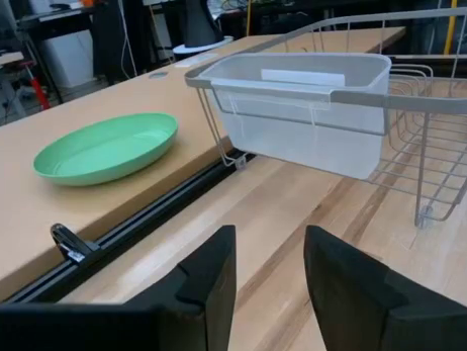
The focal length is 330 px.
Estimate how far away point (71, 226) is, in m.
0.44
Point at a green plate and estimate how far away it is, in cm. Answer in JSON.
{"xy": [107, 150], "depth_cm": 64.5}
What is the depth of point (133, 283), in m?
0.33
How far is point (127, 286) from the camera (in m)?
0.33
